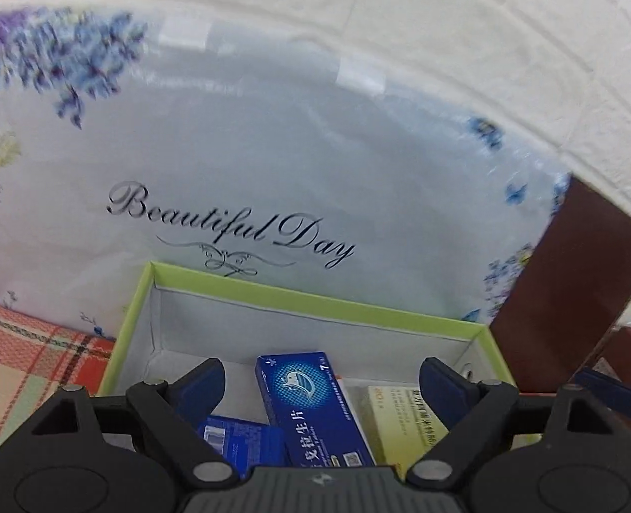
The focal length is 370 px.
<question>Does the surface at (289, 299) or the surface at (610, 343) sit farther from the camera?
[A] the surface at (289, 299)
[B] the surface at (610, 343)</question>
<answer>[B]</answer>
<question>Find the difference in distance from the camera, the surface at (475, 289) versus the surface at (595, 484).
[A] 11.8 cm
[B] 24.7 cm
[C] 5.7 cm</question>
<answer>[B]</answer>
<question>Estimate the distance from the camera to the surface at (285, 377).
[A] 10.0 cm
[B] 6.2 cm
[C] 26.1 cm
[D] 16.1 cm</question>
<answer>[C]</answer>
<question>distance from the surface at (285, 377) to the surface at (595, 484)?
[A] 45.9 cm
[B] 23.5 cm
[C] 89.7 cm</question>
<answer>[B]</answer>
<question>Depth reading at the surface at (31, 163)?
[A] 11.2 cm
[B] 19.7 cm
[C] 3.6 cm
[D] 6.3 cm</question>
<answer>[B]</answer>
